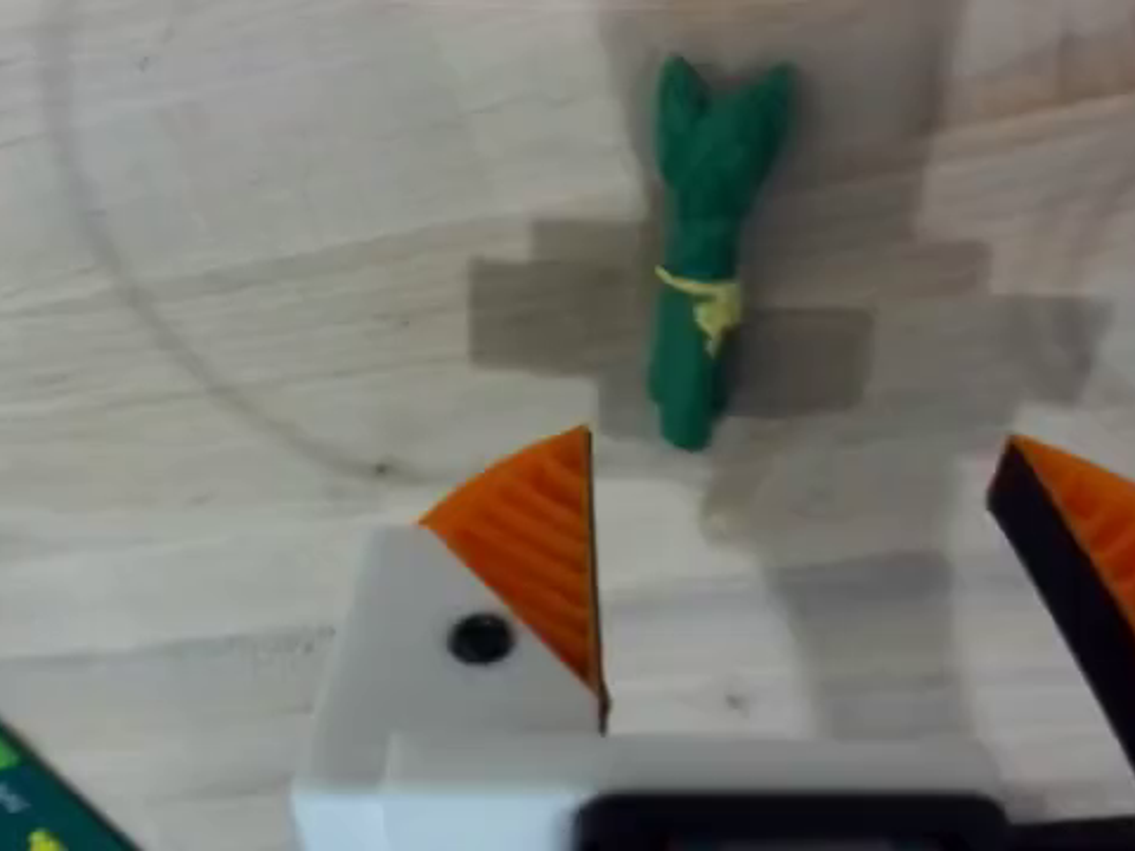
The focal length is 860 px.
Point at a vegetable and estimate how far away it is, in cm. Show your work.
Pixel: (703, 249)
Edge pixels: (717, 420), (726, 89)
Apparent span = sqrt((726 - 717)**2 + (420 - 89)**2) = 331 px
Physical span ~ 9.2 cm
Depth = focal length * physical span / apparent span = 860 * 9.2 / 331 = 23.9 cm
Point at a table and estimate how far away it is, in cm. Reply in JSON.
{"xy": [197, 282], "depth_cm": 26.1}
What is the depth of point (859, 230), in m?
0.239
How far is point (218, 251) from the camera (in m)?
0.256
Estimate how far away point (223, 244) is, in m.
0.255
